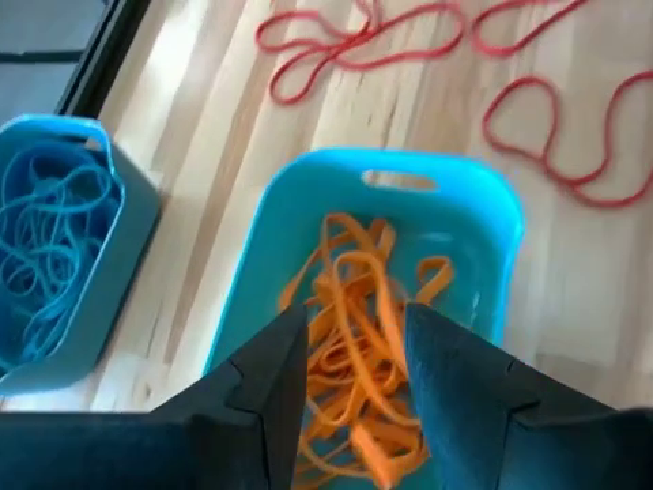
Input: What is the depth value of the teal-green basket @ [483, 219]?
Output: 0.184 m
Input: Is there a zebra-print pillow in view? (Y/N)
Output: N
